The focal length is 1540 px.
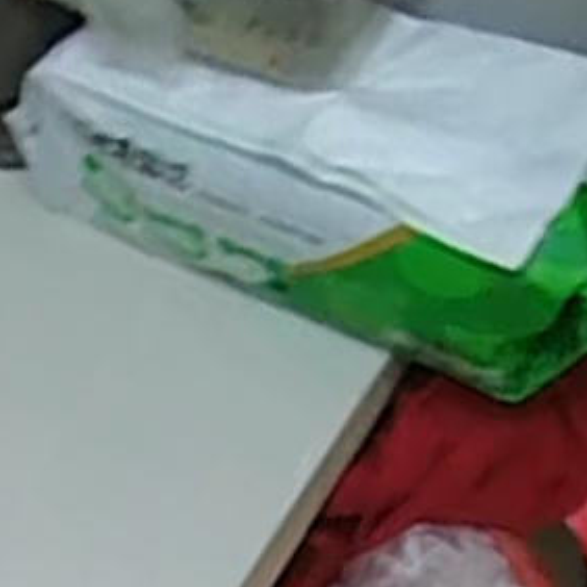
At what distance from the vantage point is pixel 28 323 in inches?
31.01

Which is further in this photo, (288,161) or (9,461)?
(9,461)

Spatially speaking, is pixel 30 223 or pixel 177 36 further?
pixel 30 223

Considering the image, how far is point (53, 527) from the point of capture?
84.2 cm

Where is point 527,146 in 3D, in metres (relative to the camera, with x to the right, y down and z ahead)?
(0.097, -0.061, 0.643)

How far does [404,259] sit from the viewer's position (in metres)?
0.642

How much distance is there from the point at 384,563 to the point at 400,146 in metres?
0.222

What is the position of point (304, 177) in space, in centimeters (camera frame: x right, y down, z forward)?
(0.5, -4.9, 65.1)

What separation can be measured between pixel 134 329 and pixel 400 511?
16.3 centimetres

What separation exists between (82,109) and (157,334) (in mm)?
129

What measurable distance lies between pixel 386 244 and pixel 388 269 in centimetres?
1.2

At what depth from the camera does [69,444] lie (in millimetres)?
821

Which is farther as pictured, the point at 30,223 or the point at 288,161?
the point at 30,223

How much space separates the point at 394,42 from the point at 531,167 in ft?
0.281

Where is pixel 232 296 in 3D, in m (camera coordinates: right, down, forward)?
(-0.030, 0.002, 0.741)

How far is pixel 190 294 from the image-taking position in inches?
29.55

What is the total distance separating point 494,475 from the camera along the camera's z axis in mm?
760

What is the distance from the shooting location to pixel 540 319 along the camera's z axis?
0.641 metres

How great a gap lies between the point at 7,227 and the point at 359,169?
21.2 centimetres

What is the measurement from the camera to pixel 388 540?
76.8cm

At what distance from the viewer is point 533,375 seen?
2.201 ft
